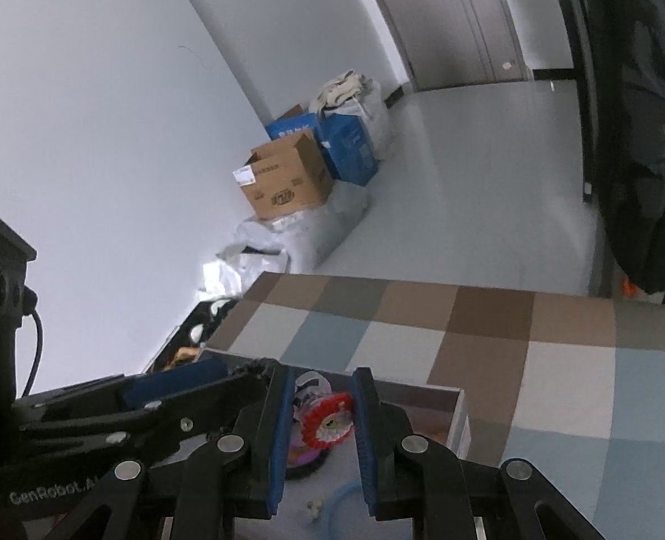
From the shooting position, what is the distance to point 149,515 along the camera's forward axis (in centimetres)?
5.6

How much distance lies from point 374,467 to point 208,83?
1278 millimetres

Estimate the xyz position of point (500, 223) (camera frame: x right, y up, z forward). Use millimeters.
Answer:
(488, 139, 909)

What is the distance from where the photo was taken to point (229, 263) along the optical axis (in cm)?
107.4

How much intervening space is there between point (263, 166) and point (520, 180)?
856mm

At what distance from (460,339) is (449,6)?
90.41 inches

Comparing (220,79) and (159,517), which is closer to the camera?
(159,517)

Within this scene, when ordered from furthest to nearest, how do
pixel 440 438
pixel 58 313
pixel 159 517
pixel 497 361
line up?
1. pixel 58 313
2. pixel 497 361
3. pixel 440 438
4. pixel 159 517

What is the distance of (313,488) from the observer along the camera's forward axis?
0.181m

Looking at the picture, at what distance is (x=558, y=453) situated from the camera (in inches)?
5.40

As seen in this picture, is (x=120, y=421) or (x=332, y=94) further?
(x=332, y=94)

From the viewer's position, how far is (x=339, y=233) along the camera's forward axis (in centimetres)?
112.4

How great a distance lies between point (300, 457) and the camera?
0.185 metres

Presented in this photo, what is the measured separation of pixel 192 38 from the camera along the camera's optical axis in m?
0.944

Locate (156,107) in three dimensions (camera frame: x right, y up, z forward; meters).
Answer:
(-0.551, 0.526, 0.903)

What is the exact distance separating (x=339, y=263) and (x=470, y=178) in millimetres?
573

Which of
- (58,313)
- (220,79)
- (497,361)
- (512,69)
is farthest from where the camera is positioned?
(512,69)

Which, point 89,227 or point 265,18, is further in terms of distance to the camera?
point 265,18

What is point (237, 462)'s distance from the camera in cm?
6.9

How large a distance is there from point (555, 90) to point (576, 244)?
139.6 centimetres

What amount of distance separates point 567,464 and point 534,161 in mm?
1229

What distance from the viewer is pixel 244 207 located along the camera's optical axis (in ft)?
4.014

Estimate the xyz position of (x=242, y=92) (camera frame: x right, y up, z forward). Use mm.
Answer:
(-336, 683, 1157)
